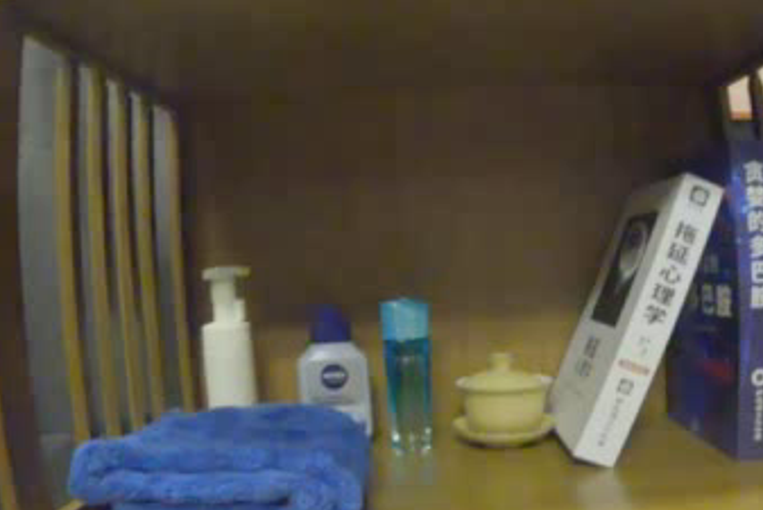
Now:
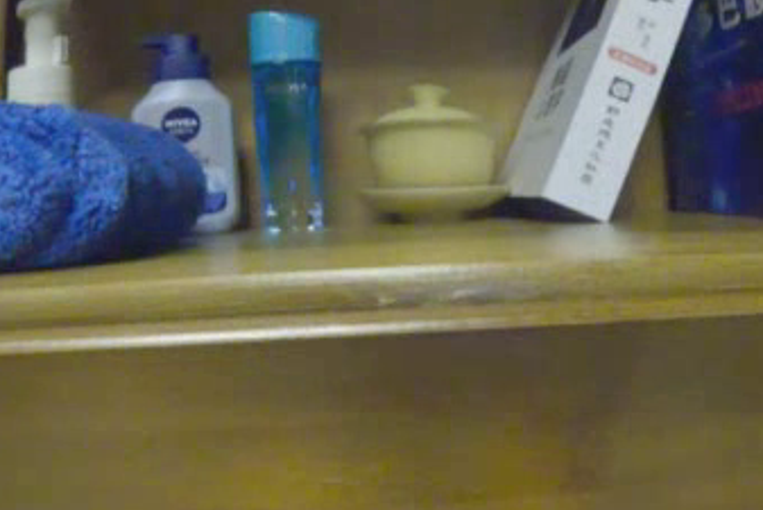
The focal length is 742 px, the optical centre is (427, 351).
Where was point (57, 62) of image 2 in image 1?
[239, 320]
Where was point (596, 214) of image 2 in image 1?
[608, 463]
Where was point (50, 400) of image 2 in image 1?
out of view
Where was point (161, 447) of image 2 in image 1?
out of view
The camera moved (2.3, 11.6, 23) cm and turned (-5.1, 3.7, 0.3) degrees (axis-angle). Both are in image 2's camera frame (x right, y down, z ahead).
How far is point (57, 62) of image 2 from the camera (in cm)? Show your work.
Match in image 1: (239, 320)
Lens distortion: too large to triangulate
Depth ≈ 38.2 cm
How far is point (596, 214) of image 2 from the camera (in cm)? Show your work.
Match in image 1: (608, 463)
Lens distortion: too large to triangulate
Depth ≈ 32.4 cm
